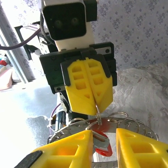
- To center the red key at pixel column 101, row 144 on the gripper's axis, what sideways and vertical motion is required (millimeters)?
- Left: 2mm and down: 34mm
